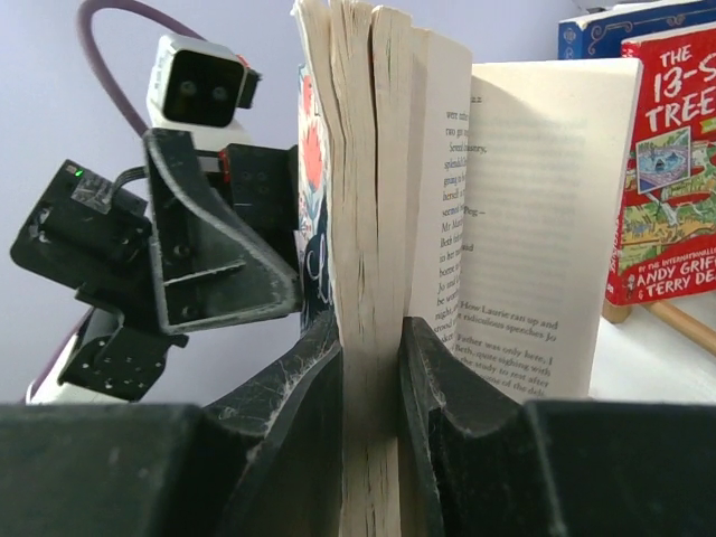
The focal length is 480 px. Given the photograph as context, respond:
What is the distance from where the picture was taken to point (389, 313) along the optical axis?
11.7 cm

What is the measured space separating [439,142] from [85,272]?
0.250 metres

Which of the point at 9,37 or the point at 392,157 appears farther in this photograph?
the point at 9,37

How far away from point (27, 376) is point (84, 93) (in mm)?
409

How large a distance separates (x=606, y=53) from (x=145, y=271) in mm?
337

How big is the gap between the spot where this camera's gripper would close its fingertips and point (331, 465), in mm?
51

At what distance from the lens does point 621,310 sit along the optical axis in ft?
1.535

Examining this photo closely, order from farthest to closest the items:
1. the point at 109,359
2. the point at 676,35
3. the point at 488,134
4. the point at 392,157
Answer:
the point at 109,359, the point at 676,35, the point at 488,134, the point at 392,157

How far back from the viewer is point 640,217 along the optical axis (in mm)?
339

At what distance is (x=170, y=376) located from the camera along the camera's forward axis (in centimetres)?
77.5

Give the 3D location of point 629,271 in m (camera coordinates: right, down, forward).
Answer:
(0.209, 0.002, 0.361)

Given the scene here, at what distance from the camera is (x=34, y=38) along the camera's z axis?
0.558 m

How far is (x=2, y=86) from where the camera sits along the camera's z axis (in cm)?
56.8

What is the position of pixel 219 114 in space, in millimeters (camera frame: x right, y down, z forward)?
(-82, -92, 292)

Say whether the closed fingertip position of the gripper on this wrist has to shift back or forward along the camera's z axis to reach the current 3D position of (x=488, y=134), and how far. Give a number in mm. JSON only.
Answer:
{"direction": "forward", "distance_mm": 25}

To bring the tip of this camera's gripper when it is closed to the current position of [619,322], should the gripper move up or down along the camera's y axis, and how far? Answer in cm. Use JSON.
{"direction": "down", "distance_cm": 3.9}

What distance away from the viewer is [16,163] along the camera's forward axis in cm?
60.3

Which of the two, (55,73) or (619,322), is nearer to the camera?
(619,322)

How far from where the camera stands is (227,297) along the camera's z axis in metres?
0.217

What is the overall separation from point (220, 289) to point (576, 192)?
153 millimetres

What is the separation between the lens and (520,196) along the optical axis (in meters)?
0.173

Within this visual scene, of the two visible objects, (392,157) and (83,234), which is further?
(83,234)

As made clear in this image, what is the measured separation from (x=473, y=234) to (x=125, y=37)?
0.581 meters

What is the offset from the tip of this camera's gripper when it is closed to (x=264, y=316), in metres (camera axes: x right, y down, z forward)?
(-0.042, 0.002, 0.048)

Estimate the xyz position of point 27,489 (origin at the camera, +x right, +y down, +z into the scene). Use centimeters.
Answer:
(-2.0, 1.4, 3.1)

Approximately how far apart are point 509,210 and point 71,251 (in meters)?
0.254

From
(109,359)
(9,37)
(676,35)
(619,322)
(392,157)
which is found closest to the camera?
(392,157)
